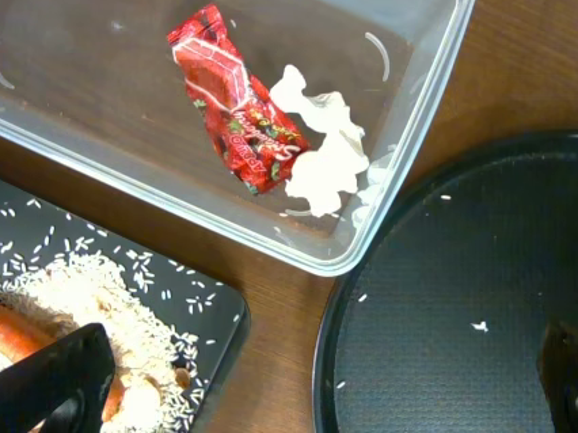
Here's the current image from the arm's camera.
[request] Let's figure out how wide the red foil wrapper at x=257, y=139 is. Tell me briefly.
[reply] Probably around 46 mm.
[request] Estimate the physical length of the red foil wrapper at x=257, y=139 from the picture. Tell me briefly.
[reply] My estimate is 128 mm.
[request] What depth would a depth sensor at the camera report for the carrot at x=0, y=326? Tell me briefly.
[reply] The depth is 291 mm.
